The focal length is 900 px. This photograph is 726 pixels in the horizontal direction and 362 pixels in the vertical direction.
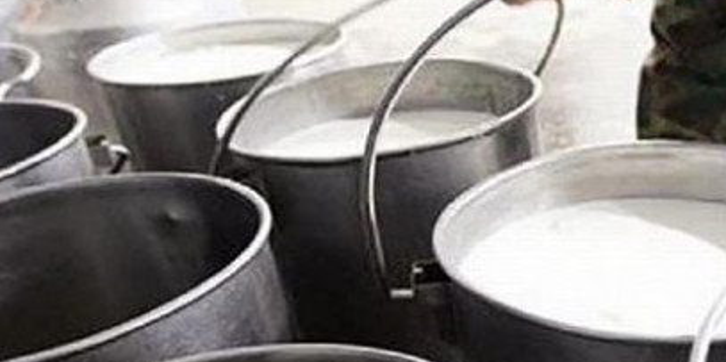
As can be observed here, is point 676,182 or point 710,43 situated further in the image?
point 710,43

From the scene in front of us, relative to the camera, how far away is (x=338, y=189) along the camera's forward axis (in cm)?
66

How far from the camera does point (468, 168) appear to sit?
0.66 m

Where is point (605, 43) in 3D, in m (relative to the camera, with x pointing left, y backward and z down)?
(-0.53, -1.95, -0.30)

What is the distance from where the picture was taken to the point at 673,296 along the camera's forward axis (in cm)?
55

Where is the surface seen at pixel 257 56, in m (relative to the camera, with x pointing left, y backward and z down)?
(0.13, -1.06, -0.15)

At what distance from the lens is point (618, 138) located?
4.87ft

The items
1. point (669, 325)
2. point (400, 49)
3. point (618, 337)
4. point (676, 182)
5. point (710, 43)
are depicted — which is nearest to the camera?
point (618, 337)

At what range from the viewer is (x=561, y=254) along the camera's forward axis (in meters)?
0.61

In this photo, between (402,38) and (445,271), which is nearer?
(445,271)

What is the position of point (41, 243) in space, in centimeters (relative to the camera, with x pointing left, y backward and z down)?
(23, -66, 4)

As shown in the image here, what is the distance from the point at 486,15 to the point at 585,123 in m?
0.73

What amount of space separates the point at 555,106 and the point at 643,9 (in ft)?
2.02

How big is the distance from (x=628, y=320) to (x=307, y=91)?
44cm

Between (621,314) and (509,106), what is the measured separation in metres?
0.32

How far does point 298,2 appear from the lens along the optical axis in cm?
272

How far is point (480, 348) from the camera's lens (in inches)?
20.4

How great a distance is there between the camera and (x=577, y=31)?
2053mm

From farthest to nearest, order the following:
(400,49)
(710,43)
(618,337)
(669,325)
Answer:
(400,49), (710,43), (669,325), (618,337)

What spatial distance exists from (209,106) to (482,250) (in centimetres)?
35

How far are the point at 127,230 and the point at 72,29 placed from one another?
0.63 m

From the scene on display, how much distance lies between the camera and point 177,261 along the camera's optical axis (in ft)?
2.15

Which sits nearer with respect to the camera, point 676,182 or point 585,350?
point 585,350
